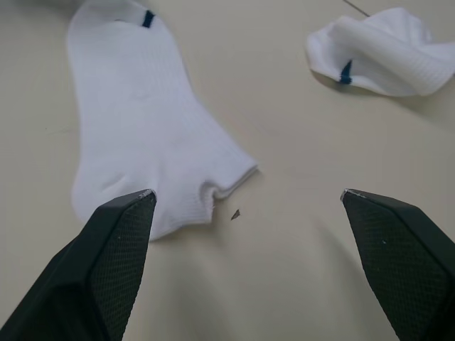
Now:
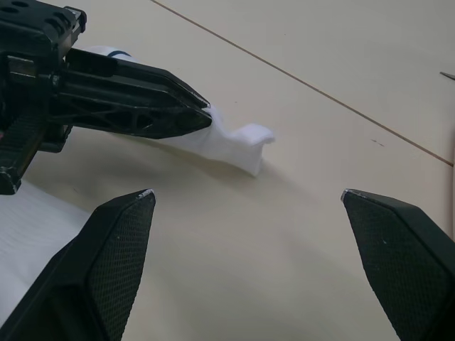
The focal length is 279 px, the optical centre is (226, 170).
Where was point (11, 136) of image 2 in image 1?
moved
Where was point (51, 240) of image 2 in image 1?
[173, 191]
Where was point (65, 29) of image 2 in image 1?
out of view
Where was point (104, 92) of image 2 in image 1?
moved
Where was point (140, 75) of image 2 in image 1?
moved
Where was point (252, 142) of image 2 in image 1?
moved
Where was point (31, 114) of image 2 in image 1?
moved
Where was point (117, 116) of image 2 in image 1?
moved
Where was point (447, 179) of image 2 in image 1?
out of view
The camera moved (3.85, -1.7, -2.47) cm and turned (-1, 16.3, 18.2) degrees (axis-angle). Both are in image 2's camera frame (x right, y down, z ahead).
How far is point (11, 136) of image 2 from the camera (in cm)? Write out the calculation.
Match in image 1: it moved, so can't triangulate
Depth by eye ≈ 11.2 cm
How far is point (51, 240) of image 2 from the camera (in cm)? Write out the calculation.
Match in image 1: (173, 191)
Lens distortion: small
With the camera's turn undone = (173, 191) rotated by (1, -16.3, -18.2) degrees = (95, 218)
Shift in x = 95 - 51 = 44 px
Pixels from centre = 95 - 226 = -131 px
Depth = (focal length × move right - pixels from centre × move ahead) / shift = (279 × 3.85 - (-131) × (-2.47)) / 44 = (1074.15 - 323.57) / 44 = 750.58 / 44 = 17.1 cm
